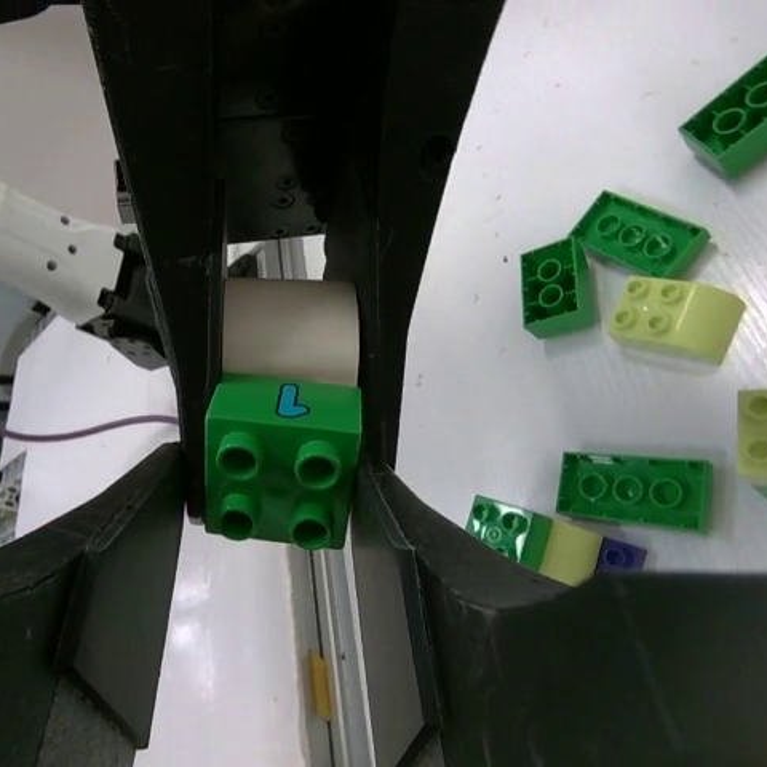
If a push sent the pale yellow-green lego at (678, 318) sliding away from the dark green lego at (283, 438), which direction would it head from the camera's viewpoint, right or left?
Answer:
Right
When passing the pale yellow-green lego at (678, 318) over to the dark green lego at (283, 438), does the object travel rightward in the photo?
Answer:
No
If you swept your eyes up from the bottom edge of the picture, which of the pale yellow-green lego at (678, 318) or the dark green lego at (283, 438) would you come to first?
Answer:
The dark green lego
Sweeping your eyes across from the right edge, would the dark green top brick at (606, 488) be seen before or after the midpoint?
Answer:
Before
